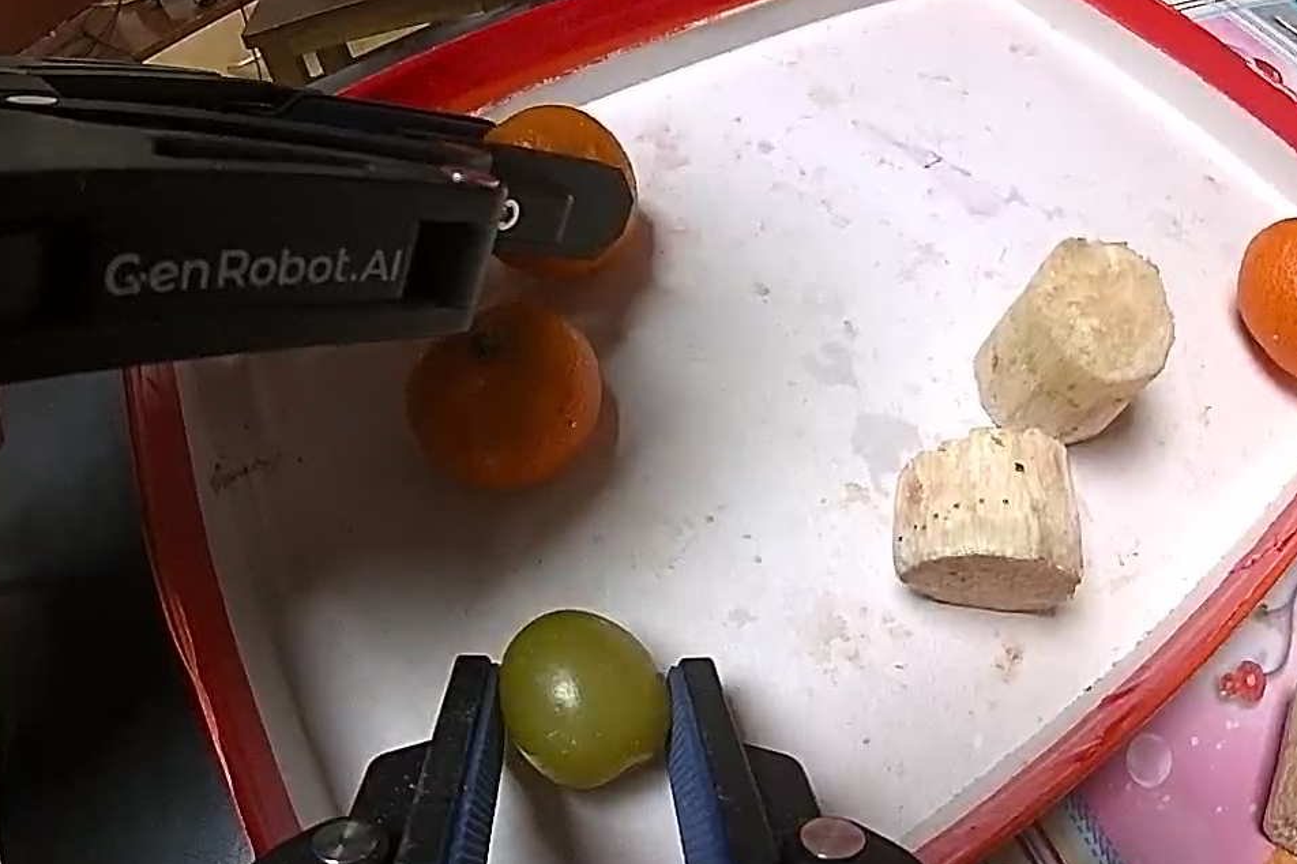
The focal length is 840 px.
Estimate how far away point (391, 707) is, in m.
0.140
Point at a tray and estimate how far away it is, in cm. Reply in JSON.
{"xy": [868, 117], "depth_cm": 20.3}
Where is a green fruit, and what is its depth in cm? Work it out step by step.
Position in the image: (581, 683)
Opposite edges: (539, 616), (620, 774)
Span in the image = √((620 - 539)² + (774 - 616)²) = 178 px
True span ≈ 2.6 cm
Depth = focal length × true span / span in the image = 840 × 2.6 / 178 = 12.3 cm
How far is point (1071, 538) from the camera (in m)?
0.110
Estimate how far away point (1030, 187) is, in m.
0.181
